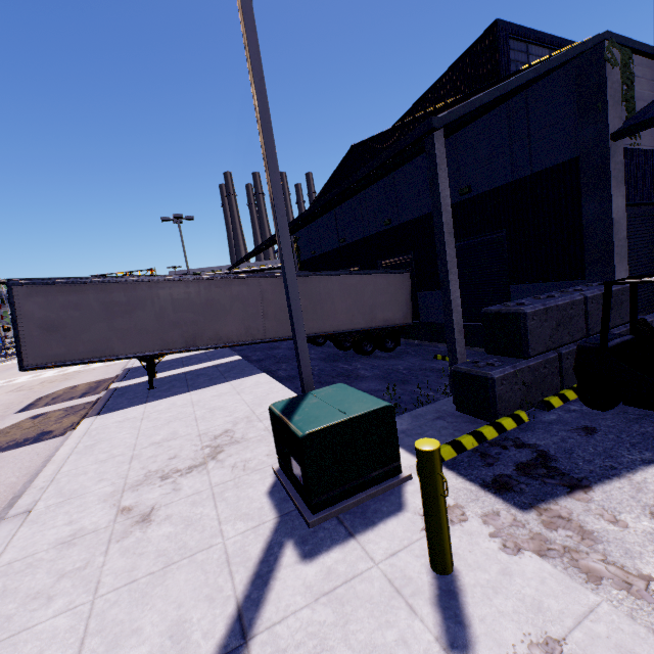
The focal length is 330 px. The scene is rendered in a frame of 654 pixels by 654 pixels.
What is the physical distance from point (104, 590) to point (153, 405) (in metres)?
7.01

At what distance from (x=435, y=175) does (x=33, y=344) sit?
40.7ft

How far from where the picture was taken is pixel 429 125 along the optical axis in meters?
6.09

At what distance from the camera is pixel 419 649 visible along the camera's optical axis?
2369 millimetres

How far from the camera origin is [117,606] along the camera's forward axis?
3.10 metres

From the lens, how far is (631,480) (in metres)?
3.91

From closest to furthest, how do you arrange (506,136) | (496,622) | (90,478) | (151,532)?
(496,622), (151,532), (90,478), (506,136)

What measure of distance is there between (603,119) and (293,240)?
2351 centimetres

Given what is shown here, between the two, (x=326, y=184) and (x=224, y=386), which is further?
(x=326, y=184)

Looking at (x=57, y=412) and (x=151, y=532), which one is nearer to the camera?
(x=151, y=532)

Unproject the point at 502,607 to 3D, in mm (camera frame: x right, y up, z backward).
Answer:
(1376, -2203, -2568)

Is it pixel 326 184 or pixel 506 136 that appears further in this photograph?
pixel 326 184

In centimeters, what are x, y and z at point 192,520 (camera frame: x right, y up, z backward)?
(-172, -248, -418)

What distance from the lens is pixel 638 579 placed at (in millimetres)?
2762

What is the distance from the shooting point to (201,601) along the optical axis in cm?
302

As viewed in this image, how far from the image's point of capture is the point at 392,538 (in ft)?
11.2

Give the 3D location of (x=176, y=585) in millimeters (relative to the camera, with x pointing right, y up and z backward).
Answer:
(-1494, -2558, -3242)

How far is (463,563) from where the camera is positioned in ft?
9.84

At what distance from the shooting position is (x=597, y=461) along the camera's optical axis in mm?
4355

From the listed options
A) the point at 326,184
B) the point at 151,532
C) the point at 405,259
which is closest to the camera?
the point at 151,532

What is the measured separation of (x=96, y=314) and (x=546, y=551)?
1268cm

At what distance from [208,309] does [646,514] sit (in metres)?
12.1

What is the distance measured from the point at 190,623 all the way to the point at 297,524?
133 centimetres
